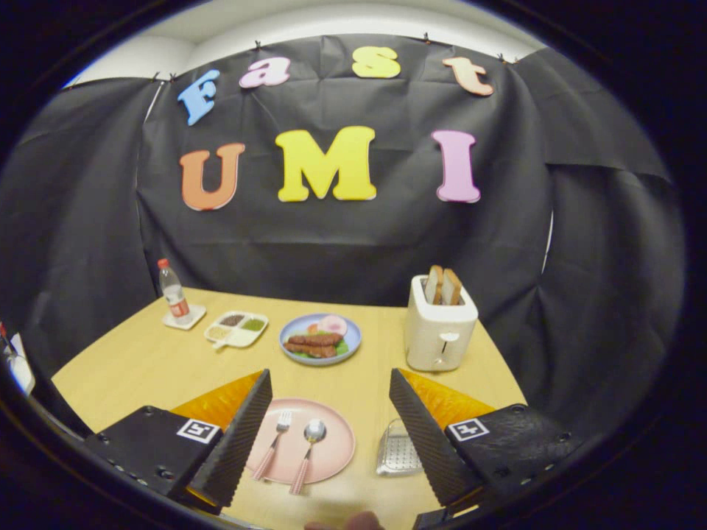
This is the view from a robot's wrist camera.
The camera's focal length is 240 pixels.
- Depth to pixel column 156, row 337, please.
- 46.5 cm
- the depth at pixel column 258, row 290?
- 86.4 cm
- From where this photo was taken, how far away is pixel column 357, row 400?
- 37.5 cm
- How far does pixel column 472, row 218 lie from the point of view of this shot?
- 75.9 cm
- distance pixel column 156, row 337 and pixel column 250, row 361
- 32.3 cm
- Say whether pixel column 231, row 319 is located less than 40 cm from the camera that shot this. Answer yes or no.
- no
